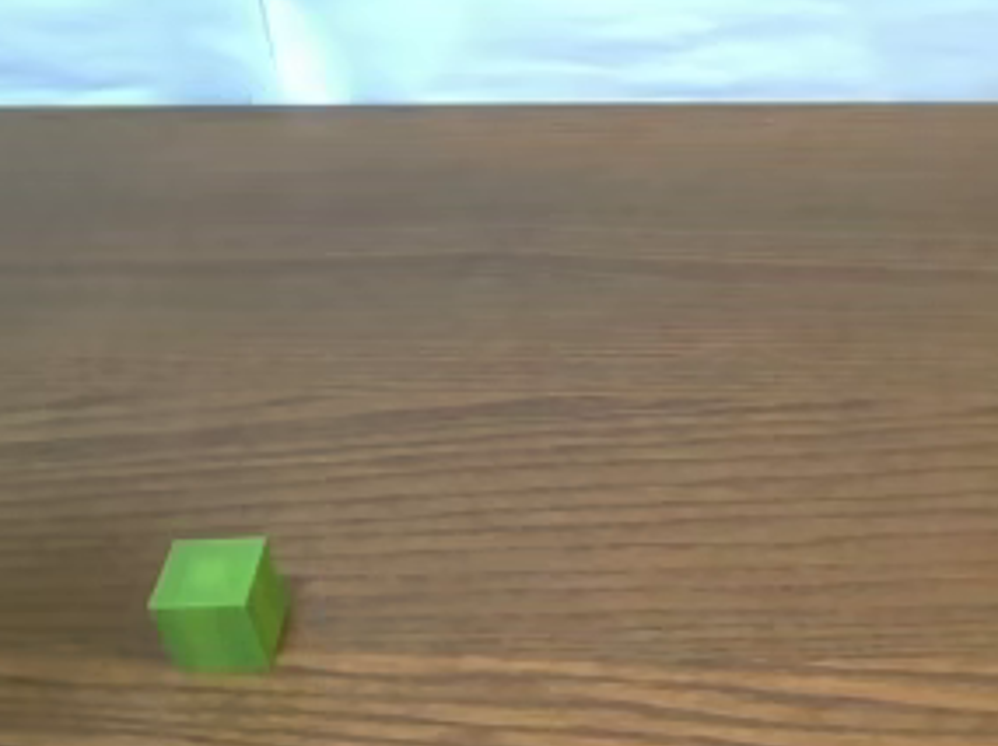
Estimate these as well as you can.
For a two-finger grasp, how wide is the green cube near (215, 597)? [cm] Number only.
3.7
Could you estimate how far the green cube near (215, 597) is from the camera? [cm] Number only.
30.9
